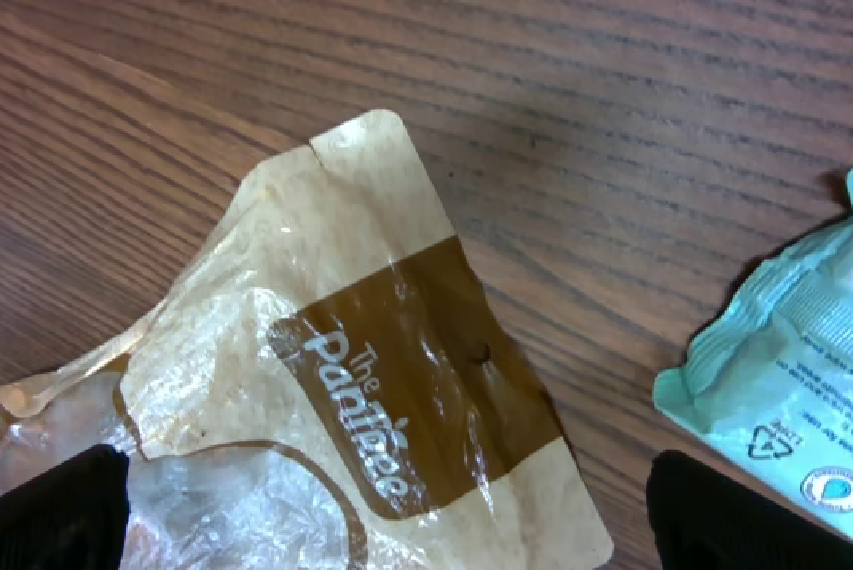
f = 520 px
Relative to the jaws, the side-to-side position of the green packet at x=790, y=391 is 93 millimetres to the right.
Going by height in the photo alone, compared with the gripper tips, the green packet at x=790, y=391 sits higher.
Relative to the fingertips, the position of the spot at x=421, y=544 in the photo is lower.
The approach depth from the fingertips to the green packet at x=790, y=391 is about 30 millimetres.
